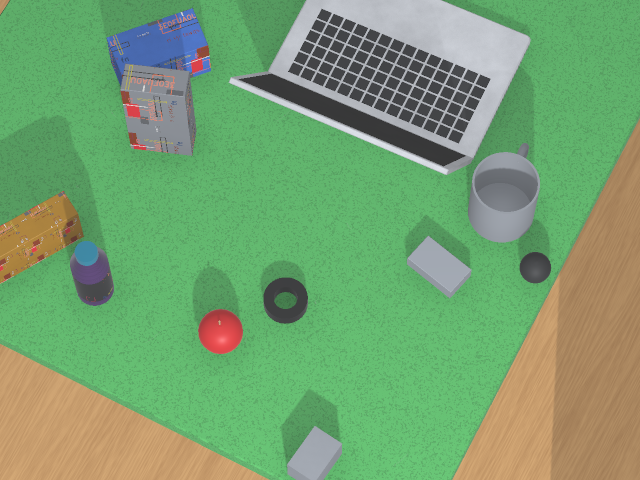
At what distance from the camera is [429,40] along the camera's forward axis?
3.196 meters

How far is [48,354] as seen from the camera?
302.5cm

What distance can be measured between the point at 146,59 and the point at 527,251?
0.588 meters

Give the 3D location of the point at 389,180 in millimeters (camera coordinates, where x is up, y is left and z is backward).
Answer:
(83, -96, -3124)

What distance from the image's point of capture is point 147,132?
3.087 m

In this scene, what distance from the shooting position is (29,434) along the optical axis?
147.75 inches

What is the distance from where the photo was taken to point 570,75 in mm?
3187

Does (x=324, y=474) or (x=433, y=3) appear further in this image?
(x=433, y=3)

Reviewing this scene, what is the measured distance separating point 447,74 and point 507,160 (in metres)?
0.191

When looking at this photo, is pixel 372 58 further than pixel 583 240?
No

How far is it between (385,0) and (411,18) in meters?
0.047

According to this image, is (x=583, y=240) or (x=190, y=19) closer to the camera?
(x=190, y=19)

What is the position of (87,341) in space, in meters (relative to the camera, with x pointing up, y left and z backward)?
(-0.137, 0.313, -3.032)

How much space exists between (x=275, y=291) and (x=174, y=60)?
358 mm

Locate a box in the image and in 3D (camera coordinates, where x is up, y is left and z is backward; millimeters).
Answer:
(162,45), at (269, 218, -3119)

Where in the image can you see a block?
(315,456)

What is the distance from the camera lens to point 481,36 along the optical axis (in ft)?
10.493

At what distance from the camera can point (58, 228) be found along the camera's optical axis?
302.2 centimetres

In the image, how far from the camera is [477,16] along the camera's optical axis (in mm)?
3211
